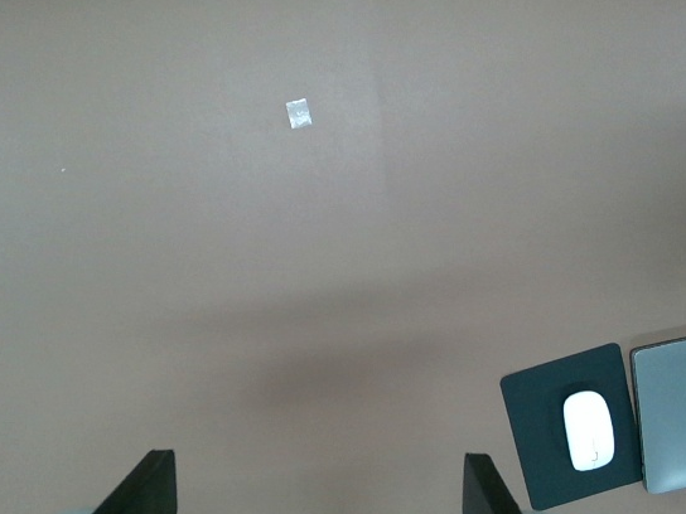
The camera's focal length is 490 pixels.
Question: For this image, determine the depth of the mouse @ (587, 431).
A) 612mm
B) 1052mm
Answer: A

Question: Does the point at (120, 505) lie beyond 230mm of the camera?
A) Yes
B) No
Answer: B

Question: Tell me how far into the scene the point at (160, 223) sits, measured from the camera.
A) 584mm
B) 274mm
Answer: A

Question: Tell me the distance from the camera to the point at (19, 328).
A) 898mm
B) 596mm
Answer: B

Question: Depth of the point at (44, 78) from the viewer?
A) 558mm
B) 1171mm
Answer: A

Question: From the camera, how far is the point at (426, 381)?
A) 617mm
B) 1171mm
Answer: A

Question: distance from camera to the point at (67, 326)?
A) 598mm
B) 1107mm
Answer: A

